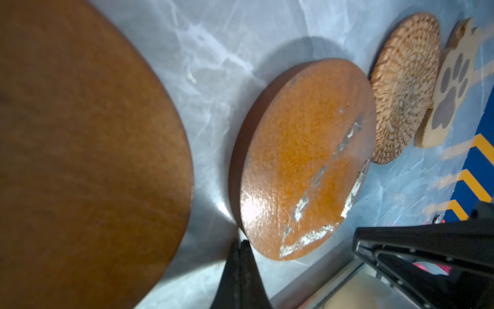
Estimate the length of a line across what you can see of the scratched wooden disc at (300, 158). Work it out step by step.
Actual span ≈ 9.8 cm
Opposite edges: (259, 251), (344, 60)
Apparent span = √((344 − 259)² + (251 − 60)²) = 209 px
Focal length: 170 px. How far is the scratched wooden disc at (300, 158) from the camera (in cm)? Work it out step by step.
Distance from the camera = focal length × actual span ÷ apparent span = 170 × 9.8 ÷ 209 = 8.0 cm
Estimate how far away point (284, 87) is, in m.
0.070
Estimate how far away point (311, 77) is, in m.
0.075
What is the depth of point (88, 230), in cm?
5.0
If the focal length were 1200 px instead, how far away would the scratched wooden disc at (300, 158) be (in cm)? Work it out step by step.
Distance from the camera = focal length × actual span ÷ apparent span = 1200 × 9.8 ÷ 209 = 56.3 cm
